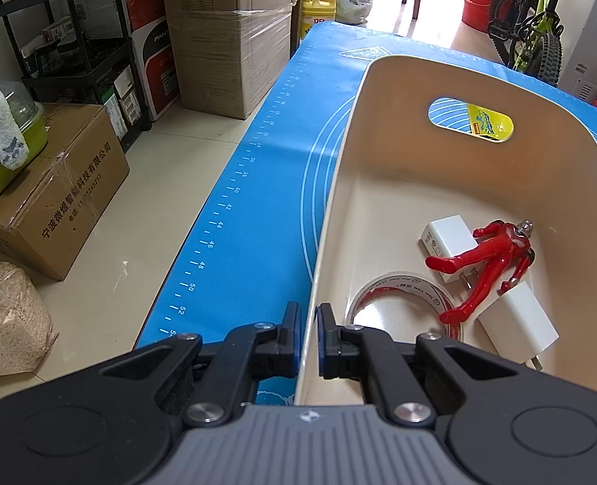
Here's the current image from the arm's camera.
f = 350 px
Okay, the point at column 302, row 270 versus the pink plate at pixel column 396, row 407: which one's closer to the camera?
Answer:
Pink plate not visible
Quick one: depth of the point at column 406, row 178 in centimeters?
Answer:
31.7 centimeters
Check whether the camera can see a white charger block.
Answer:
Yes
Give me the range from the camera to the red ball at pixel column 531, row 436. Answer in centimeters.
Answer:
Not in frame
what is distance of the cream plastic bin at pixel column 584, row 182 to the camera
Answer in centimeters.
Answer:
21.1 centimeters
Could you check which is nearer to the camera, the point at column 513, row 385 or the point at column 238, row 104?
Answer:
The point at column 513, row 385
